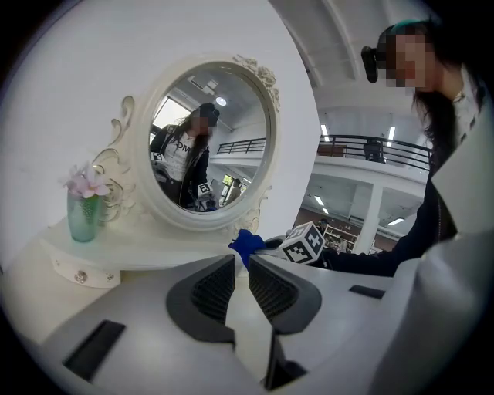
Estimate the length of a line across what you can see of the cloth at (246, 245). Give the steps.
True span ≈ 8.8 cm
Edges: (239, 255), (256, 234)
Span in pixels = √((256 - 239)² + (255 - 234)²) = 27 px
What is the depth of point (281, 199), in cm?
67.9
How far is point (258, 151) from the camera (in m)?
0.52
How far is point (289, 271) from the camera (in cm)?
7.1
